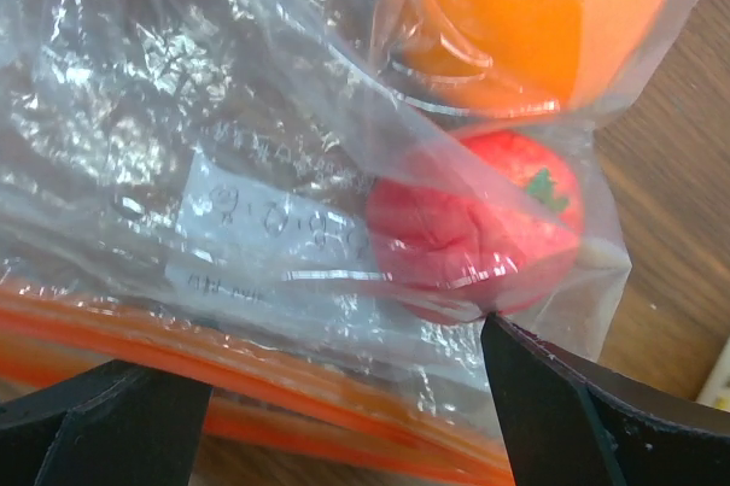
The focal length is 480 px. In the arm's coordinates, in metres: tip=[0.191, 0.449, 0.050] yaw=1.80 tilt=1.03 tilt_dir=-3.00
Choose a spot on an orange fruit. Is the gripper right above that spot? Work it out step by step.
Orange fruit: pixel (503, 44)
Where the gripper would land: (343, 327)
Error right in the image ≈ 0.048 m
Error up in the image ≈ 0.090 m
Image right, in the arm's axes = (cos(yaw), sin(yaw)) = (cos(1.80), sin(1.80)) = (-0.227, 0.974)
Image up, in the arm's axes = (-sin(yaw), cos(yaw)) = (-0.974, -0.227)
Move = error right × image right + error up × image up = 0.048 × (-0.227, 0.974) + 0.090 × (-0.974, -0.227) = (-0.099, 0.026) m
Goal = tip + move = (0.191, 0.449) + (-0.099, 0.026) = (0.092, 0.475) m
Length of the move = √((-0.099)² + 0.026²) = 0.102 m
Lined up (within 0.02 m)? 0.102 ≥ 0.02, so no
